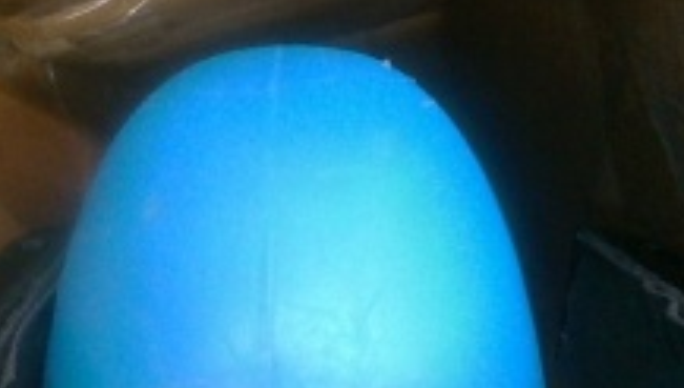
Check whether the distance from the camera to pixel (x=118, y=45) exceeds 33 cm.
no
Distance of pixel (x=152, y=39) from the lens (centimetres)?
14.2 cm
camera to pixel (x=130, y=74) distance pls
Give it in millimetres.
153 mm
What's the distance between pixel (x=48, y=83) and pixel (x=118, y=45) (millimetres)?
18 mm
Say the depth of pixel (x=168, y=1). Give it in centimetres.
12.6 cm
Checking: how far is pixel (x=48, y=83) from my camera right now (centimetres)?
12.6 cm
